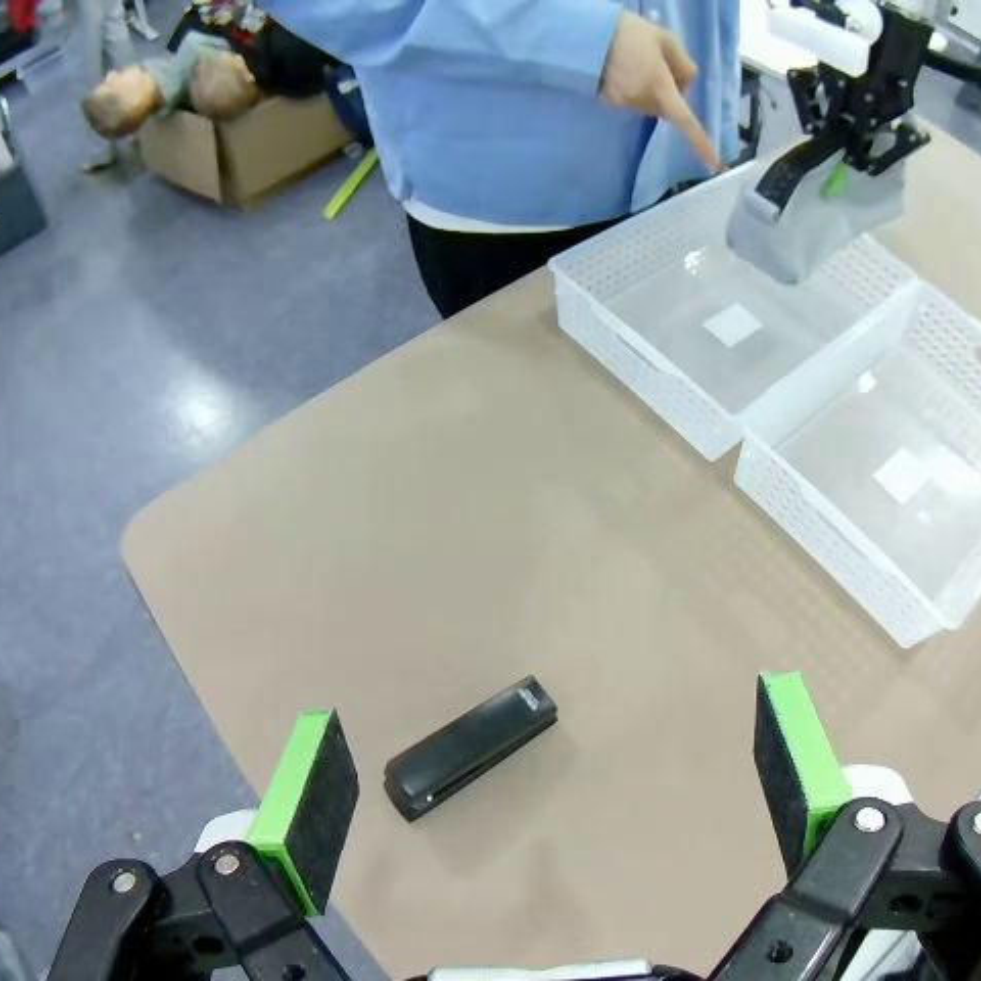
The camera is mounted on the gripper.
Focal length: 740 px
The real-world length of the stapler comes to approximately 12cm.
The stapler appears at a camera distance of 43cm.
